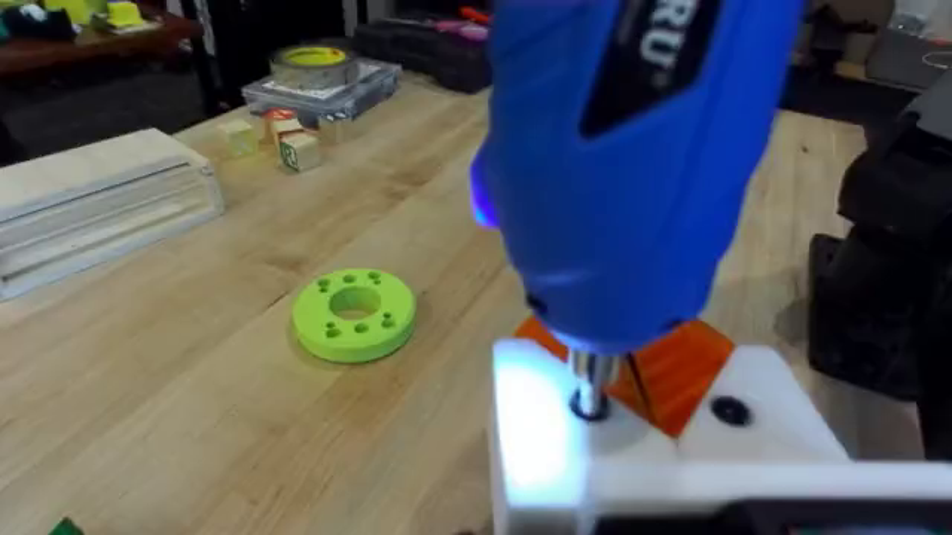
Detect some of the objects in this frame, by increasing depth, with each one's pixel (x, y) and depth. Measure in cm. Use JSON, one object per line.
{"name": "blue electric screwdriver", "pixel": [622, 147], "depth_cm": 7.5}
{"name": "green plastic ring", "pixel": [347, 315], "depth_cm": 40.9}
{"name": "wooden box", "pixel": [67, 213], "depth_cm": 43.8}
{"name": "wooden letter block", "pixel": [299, 152], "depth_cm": 57.5}
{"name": "wooden letter block", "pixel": [240, 138], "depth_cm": 59.8}
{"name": "wooden letter block", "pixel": [274, 115], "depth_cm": 63.0}
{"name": "wooden letter block", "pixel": [333, 130], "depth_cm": 64.2}
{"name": "tape roll", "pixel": [295, 67], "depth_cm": 67.8}

